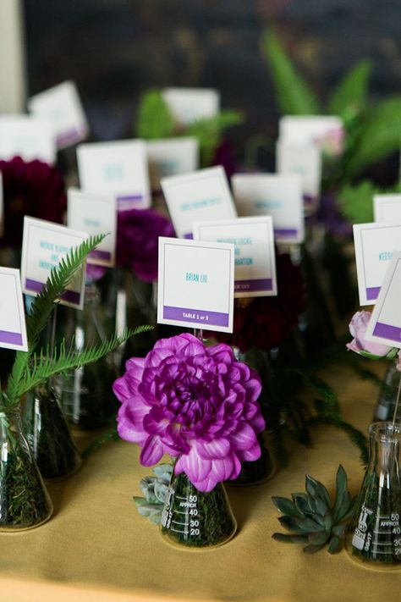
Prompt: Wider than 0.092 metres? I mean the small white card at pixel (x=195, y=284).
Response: No.

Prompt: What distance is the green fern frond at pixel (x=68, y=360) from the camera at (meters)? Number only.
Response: 0.800

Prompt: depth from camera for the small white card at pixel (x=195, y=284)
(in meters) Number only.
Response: 0.814

